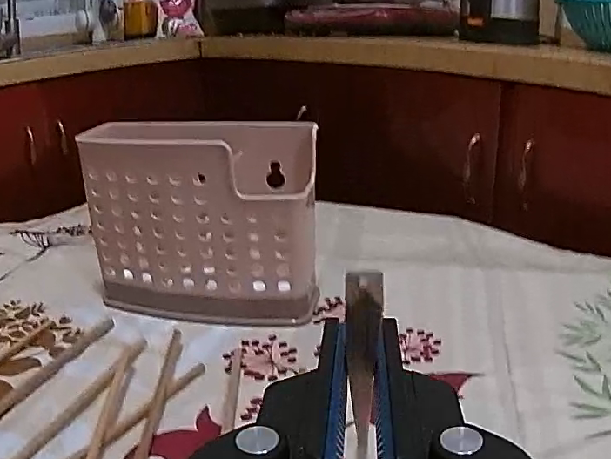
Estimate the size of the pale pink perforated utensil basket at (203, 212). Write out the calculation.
Physical size ≈ 16.1 cm
Edge pixels: (196, 122), (197, 320)
Size in the image = sqrt((197 - 196)^2 + (320 - 122)^2) = 198 px
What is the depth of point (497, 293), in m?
0.46
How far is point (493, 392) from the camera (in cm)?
33.5
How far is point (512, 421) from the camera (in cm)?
30.6
